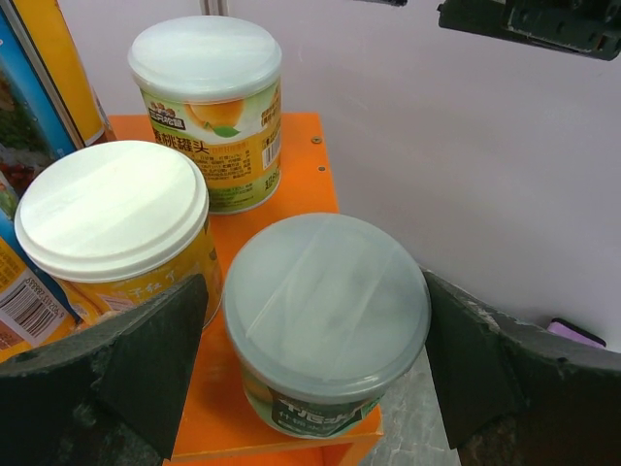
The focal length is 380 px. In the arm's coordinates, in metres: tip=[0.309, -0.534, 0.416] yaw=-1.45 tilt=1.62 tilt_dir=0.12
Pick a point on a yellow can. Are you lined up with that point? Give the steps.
Yellow can: at (113, 220)
Where the gripper would land if it went straight down: (310, 281)
Offset right in the picture: about -0.070 m
Offset up in the picture: about 0.004 m
Picture right, in the arm's axes = (cos(yaw), sin(yaw)) = (cos(-1.45), sin(-1.45)) = (0.121, -0.993)
Picture up, in the arm's axes = (-sin(yaw), cos(yaw)) = (0.993, 0.121)
Move = offset right * picture right + offset up * picture up = -0.070 * (0.121, -0.993) + 0.004 * (0.993, 0.121) = (-0.004, 0.070) m
New position = tip + move = (0.309, -0.534) + (-0.004, 0.070) = (0.305, -0.464) m
Distance to move = sqrt((-0.004)^2 + 0.070^2) = 0.070 m
Lined up (within 0.02 m)? 0.070 >= 0.02, so no
